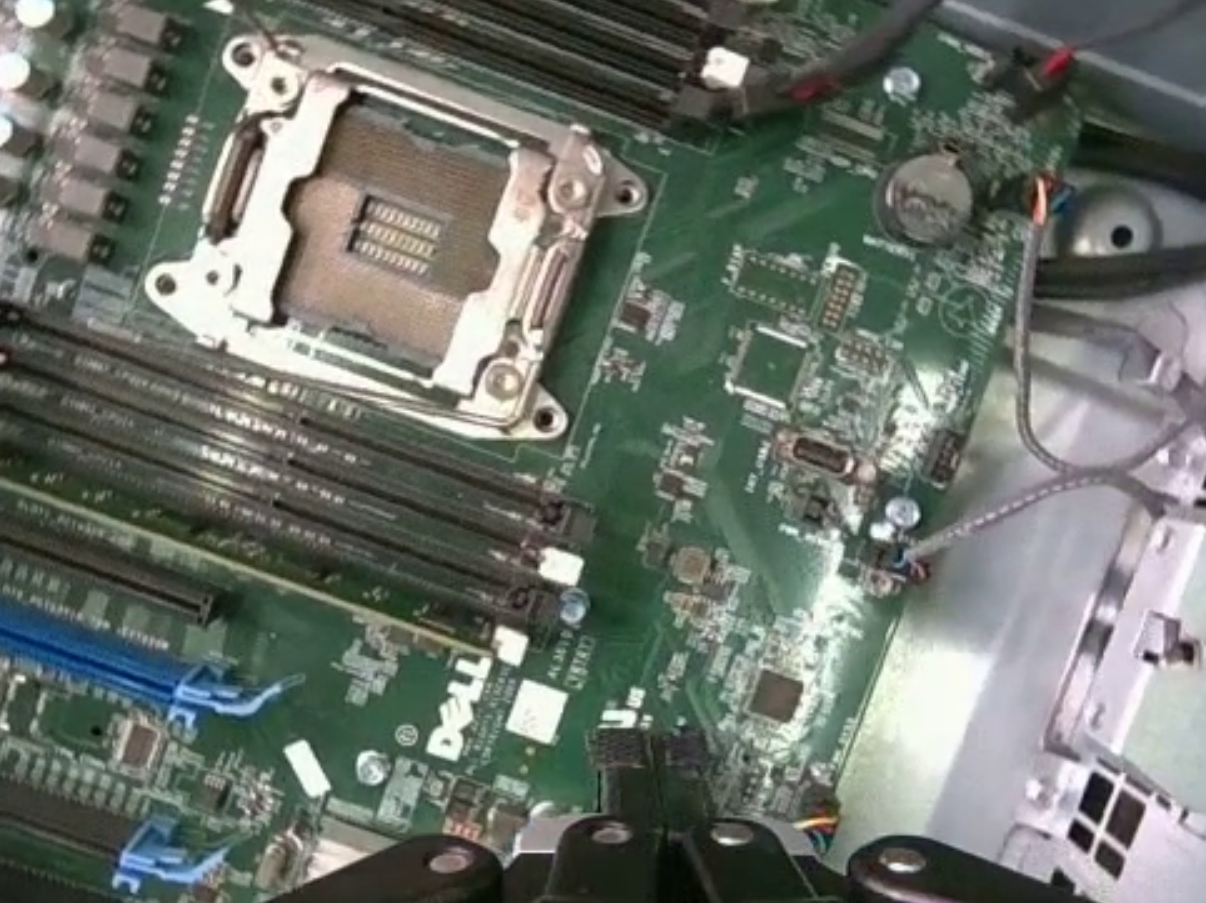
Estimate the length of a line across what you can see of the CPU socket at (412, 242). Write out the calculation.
Actual span ≈ 8.6 cm
Edges: (216, 174), (568, 297)
Span in pixels = √((568 - 216)² + (297 - 174)²) = 373 px
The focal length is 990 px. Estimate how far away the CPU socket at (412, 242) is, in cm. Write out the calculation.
Depth = focal length · actual span / span in pixels = 990 · 8.6 / 373 = 22.8 cm
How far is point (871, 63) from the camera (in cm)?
19.0
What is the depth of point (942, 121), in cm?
23.5
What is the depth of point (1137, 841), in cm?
22.5
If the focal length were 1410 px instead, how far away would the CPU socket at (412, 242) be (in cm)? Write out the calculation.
Depth = focal length · actual span / span in pixels = 1410 · 8.6 / 373 = 32.5 cm
